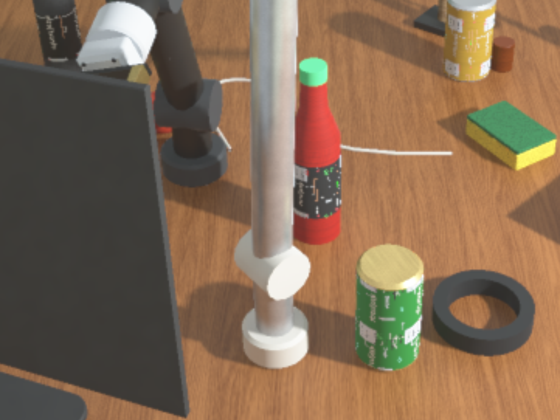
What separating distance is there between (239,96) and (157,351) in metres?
0.729

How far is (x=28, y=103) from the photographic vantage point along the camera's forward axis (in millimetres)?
743

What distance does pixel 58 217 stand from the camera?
806 mm

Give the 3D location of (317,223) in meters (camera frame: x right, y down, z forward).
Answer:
(0.043, 0.016, 1.262)

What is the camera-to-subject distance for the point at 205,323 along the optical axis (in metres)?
1.188

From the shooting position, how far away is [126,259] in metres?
0.808

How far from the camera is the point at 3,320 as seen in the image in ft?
2.997

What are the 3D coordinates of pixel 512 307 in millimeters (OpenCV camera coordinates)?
(252, 105, 1190)

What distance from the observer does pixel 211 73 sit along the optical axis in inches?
62.48

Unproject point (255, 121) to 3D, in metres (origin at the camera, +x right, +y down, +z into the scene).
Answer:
(-0.022, -0.079, 0.965)

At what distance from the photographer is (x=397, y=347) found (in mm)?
1102

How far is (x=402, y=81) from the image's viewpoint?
5.093ft

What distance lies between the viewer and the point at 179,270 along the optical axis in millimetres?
1255
